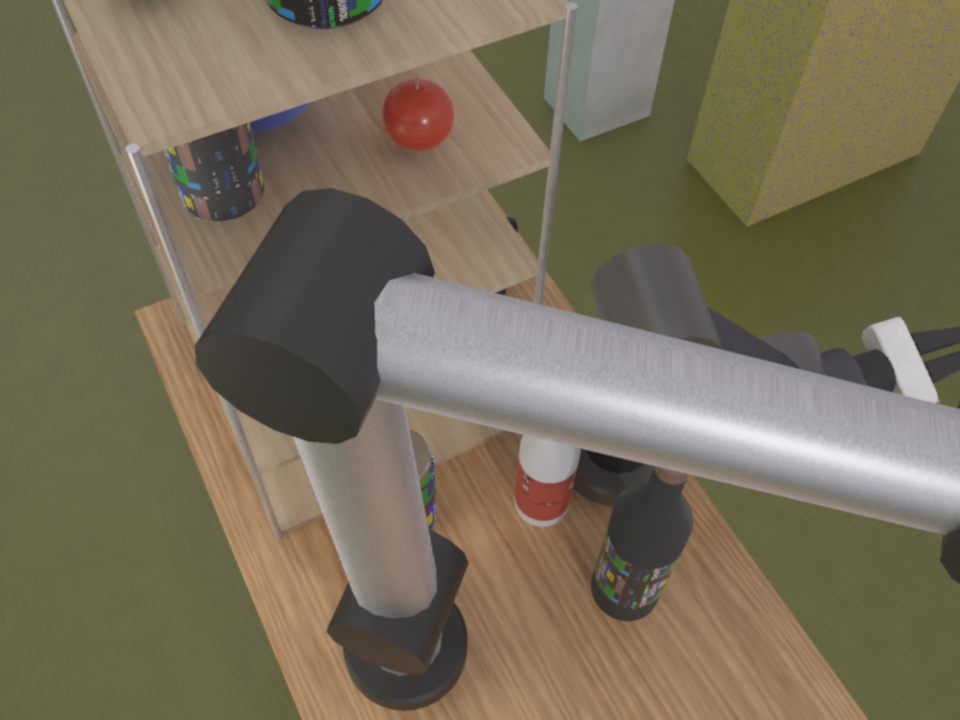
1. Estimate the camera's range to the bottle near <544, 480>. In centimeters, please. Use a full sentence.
The camera sees the bottle near <544, 480> at a depth of 101.5 cm.
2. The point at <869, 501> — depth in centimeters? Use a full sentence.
Looking through the camera, the point at <869, 501> is about 55.1 cm away.
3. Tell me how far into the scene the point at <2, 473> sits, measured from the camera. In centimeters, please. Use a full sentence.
The point at <2, 473> has a depth from the camera of 210.0 cm.
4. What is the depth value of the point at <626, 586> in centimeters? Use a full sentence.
The distance between the lens and the point at <626, 586> is 97.3 cm.
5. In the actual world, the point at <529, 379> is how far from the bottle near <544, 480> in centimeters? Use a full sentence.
Between the point at <529, 379> and the bottle near <544, 480>, the distance is 50.7 cm.
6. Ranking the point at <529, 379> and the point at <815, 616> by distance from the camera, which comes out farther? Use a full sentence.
When the point at <529, 379> and the point at <815, 616> are compared by camera distance, the farther is the point at <815, 616>.
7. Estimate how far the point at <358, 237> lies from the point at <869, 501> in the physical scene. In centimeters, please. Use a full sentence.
The point at <358, 237> lies at a distance from the point at <869, 501> of about 32.4 cm.
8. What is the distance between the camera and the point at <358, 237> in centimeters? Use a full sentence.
The camera sees the point at <358, 237> at a depth of 52.4 cm.
